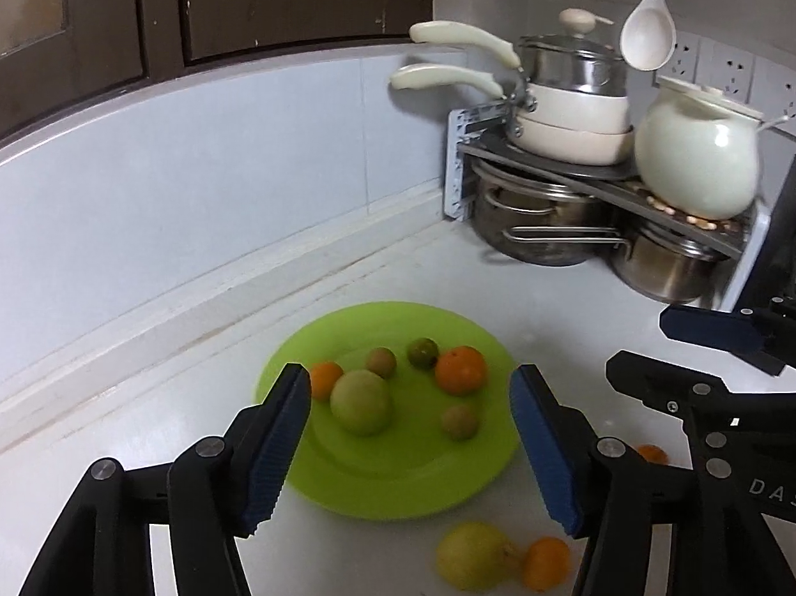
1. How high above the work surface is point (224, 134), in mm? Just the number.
194
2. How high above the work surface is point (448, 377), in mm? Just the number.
30
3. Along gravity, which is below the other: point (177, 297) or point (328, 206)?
point (177, 297)
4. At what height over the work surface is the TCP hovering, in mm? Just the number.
171
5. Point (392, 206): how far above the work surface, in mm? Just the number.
48
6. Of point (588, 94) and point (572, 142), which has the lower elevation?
point (572, 142)
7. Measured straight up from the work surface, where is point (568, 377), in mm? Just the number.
0
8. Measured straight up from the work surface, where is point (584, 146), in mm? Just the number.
160
